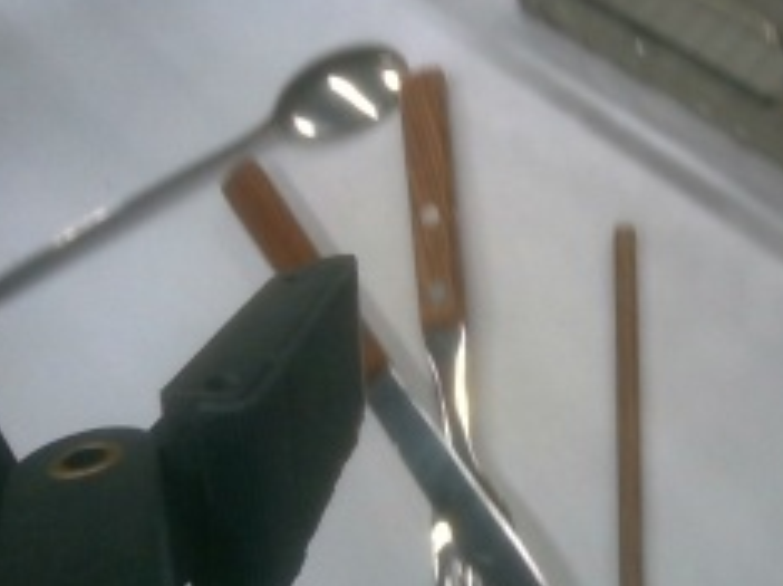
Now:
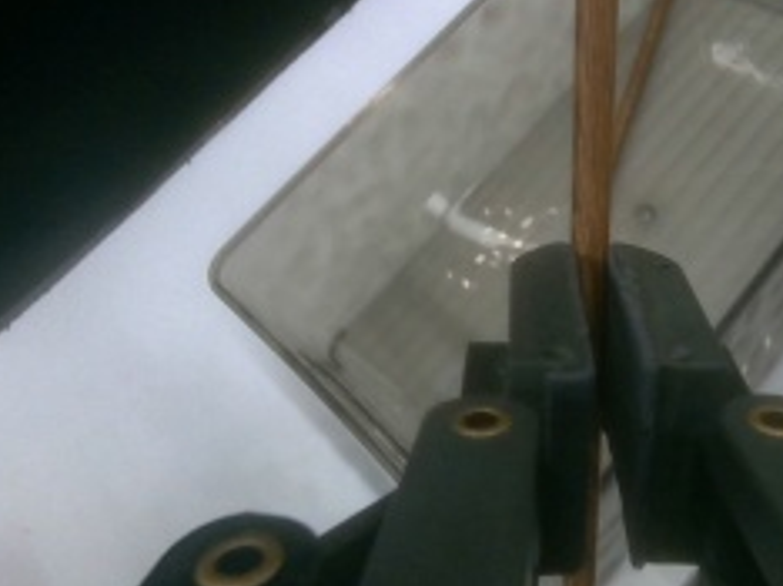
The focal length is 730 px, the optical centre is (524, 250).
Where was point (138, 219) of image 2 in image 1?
out of view
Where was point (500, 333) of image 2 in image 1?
out of view
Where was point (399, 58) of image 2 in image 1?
out of view
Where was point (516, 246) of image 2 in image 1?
out of view
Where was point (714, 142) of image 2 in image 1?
out of view
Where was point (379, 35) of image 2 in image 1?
out of view
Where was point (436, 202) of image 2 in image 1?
out of view
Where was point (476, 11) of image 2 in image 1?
out of view
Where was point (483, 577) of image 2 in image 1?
on the gripper
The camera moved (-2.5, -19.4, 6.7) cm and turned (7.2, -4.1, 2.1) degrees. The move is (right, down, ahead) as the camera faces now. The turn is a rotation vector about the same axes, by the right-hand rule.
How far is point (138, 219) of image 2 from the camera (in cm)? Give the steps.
In image 1: out of view, so can't triangulate
Estimated depth: about 38.4 cm
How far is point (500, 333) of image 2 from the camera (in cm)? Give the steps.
In image 1: out of view, so can't triangulate
Estimated depth: about 28.7 cm
